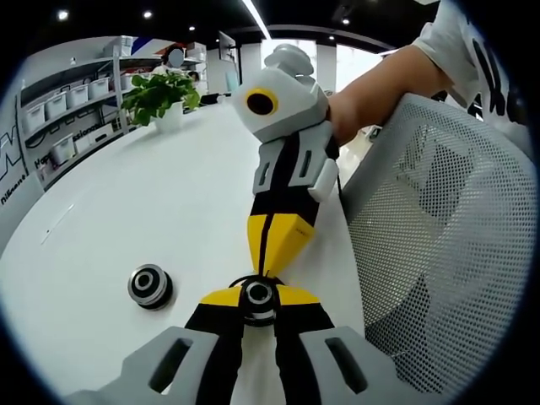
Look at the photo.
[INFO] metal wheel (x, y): 259,305
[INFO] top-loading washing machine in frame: false
